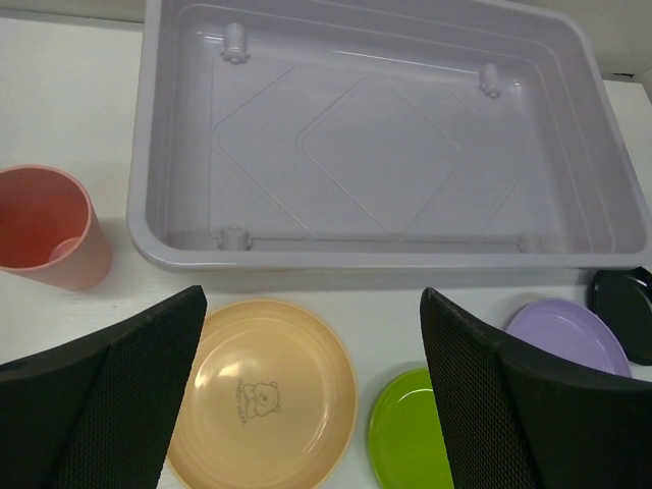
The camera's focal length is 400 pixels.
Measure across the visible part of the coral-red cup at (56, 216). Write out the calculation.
Physical size ≈ 9.8 cm
Opposite edges: (56, 169), (56, 285)
Apparent size = 285 - 169 = 116 px
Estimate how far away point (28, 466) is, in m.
0.07
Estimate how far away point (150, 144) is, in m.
0.36
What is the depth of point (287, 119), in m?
0.53
